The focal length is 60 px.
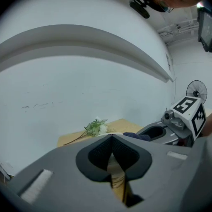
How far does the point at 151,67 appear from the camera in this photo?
2.661ft

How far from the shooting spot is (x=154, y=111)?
1016 millimetres

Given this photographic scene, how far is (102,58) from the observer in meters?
0.47

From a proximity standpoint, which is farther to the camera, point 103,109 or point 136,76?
point 136,76

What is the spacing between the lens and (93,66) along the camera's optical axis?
453 mm

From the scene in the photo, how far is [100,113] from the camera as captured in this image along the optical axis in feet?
1.76

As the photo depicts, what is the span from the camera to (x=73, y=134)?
44.3cm

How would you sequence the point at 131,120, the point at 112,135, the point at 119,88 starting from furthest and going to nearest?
1. the point at 131,120
2. the point at 119,88
3. the point at 112,135

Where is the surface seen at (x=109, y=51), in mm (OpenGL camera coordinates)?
(25, 525, -484)

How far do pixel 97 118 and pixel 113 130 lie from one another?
0.15 meters

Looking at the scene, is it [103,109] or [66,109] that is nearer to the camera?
[66,109]

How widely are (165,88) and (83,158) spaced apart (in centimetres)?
214.9

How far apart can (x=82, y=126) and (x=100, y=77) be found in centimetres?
41.6

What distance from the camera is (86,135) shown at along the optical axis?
1.348 ft

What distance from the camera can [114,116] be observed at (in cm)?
60.4

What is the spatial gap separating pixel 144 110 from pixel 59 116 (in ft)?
3.31

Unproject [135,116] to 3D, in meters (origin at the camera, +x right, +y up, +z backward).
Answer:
(0.392, -0.147, -0.755)
